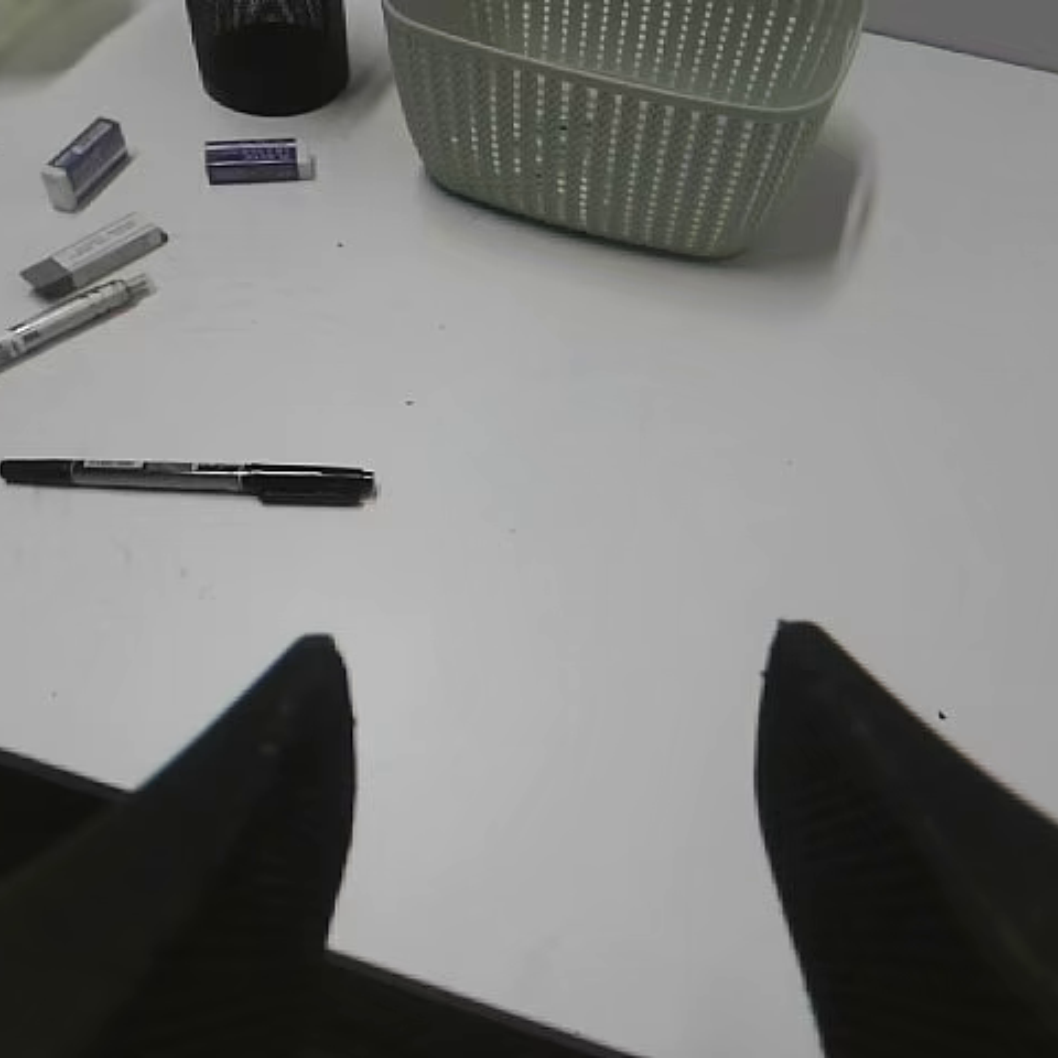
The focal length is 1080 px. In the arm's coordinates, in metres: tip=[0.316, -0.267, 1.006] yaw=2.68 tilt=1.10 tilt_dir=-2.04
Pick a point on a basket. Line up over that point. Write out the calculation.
Basket: at (613, 113)
Where the gripper would land: below the picture
Gap right in the picture ≈ 0.031 m
Gap up in the picture ≈ 0.347 m
Picture right, in the arm's axes = (cos(yaw), sin(yaw)) = (cos(2.68), sin(2.68)) = (-0.895, 0.445)
Picture up, in the arm's axes = (-sin(yaw), cos(yaw)) = (-0.445, -0.895)
Move = gap right × picture right + gap up × picture up = 0.031 × (-0.895, 0.445) + 0.347 × (-0.445, -0.895) = (-0.182, -0.297) m
New position = tip + move = (0.316, -0.267) + (-0.182, -0.297) = (0.134, -0.564) m
Length of the move = √((-0.182)² + (-0.297)²) = 0.348 m
Lined up already (within 0.02 m)? 0.348 ≥ 0.02, so no
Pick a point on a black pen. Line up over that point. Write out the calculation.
Black pen: at (186, 472)
Where the gripper would land: below the picture
Gap right in the picture ≈ -0.132 m
Gap up in the picture ≈ 0.206 m
Picture right, in the arm's axes = (cos(yaw), sin(yaw)) = (cos(2.68), sin(2.68)) = (-0.895, 0.445)
Picture up, in the arm's axes = (-sin(yaw), cos(yaw)) = (-0.445, -0.895)
Move = gap right × picture right + gap up × picture up = -0.132 × (-0.895, 0.445) + 0.206 × (-0.445, -0.895) = (0.026, -0.243) m
New position = tip + move = (0.316, -0.267) + (0.026, -0.243) = (0.342, -0.510) m
Length of the move = √(0.026² + (-0.243)²) = 0.244 m
Lined up already (within 0.02 m)? 0.244 ≥ 0.02, so no
